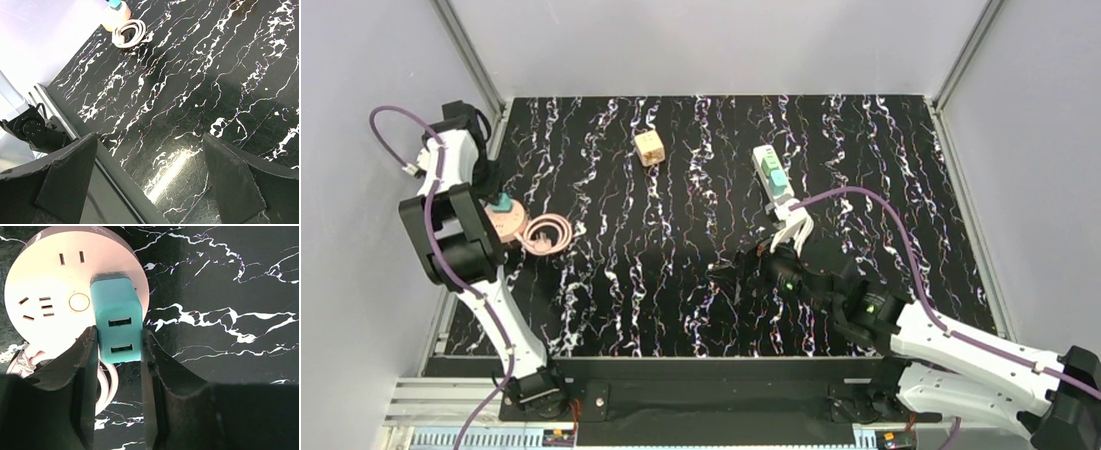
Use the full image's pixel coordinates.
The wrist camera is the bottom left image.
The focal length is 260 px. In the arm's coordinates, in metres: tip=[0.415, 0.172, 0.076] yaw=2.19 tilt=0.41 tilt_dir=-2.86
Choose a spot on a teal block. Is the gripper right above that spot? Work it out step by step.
Teal block: pixel (117, 315)
Where the gripper would land: (120, 336)
Error right in the image ≈ -0.002 m
Error up in the image ≈ 0.015 m
Image right, in the arm's axes = (cos(yaw), sin(yaw)) = (cos(2.19), sin(2.19)) = (-0.580, 0.814)
Image up, in the arm's axes = (-sin(yaw), cos(yaw)) = (-0.814, -0.580)
Move = error right · image right + error up · image up = -0.002 · (-0.580, 0.814) + 0.015 · (-0.814, -0.580) = (-0.011, -0.010) m
Target = tip + move = (0.415, 0.172) + (-0.011, -0.010) = (0.404, 0.162) m
Distance to move = √((-0.011)² + (-0.010)²) = 0.015 m
Lined up (within 0.02 m)? 0.015 < 0.02, so yes
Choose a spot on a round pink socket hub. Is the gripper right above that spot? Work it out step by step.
Round pink socket hub: pixel (43, 284)
Where the gripper would land: (120, 336)
Error right in the image ≈ -0.045 m
Error up in the image ≈ 0.018 m
Image right, in the arm's axes = (cos(yaw), sin(yaw)) = (cos(2.19), sin(2.19)) = (-0.580, 0.814)
Image up, in the arm's axes = (-sin(yaw), cos(yaw)) = (-0.814, -0.580)
Move = error right · image right + error up · image up = -0.045 · (-0.580, 0.814) + 0.018 · (-0.814, -0.580) = (0.011, -0.047) m
Target = tip + move = (0.415, 0.172) + (0.011, -0.047) = (0.426, 0.125) m
Distance to move = √(0.011² + (-0.047)²) = 0.048 m
Lined up (within 0.02 m)? 0.048 ≥ 0.02, so no
